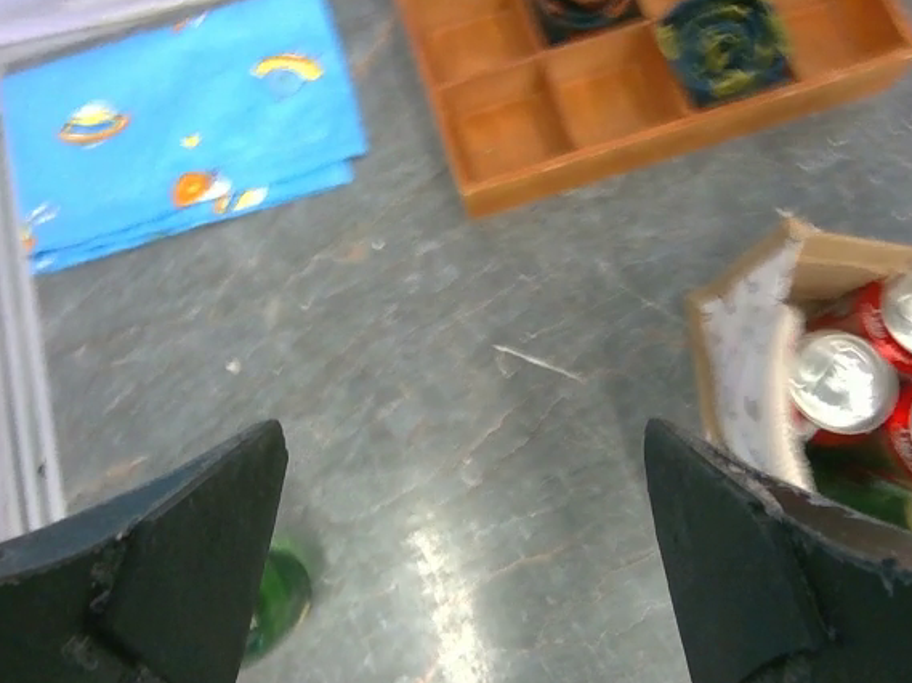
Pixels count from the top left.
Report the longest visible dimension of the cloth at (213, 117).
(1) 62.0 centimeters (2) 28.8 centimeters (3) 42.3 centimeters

(2)

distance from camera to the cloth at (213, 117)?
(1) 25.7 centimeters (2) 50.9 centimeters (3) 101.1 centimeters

(2)

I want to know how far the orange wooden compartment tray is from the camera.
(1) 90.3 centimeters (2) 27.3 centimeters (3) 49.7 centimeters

(3)

